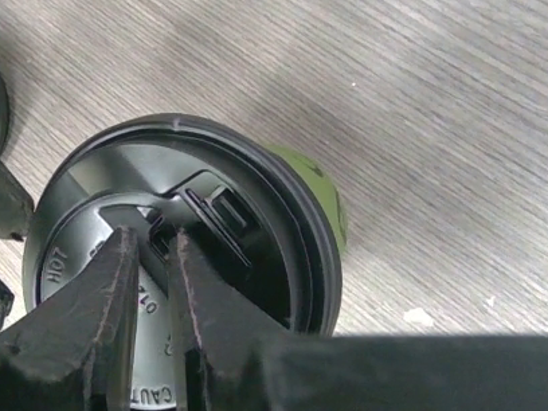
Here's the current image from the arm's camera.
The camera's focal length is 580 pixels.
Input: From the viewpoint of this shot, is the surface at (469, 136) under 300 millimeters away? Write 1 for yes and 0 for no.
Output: 1
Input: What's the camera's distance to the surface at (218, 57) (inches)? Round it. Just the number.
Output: 10
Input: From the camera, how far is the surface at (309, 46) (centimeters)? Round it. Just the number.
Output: 25
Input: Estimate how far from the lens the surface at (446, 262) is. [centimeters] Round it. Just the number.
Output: 24
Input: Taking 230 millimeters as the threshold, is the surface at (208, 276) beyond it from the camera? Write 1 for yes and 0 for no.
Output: 0
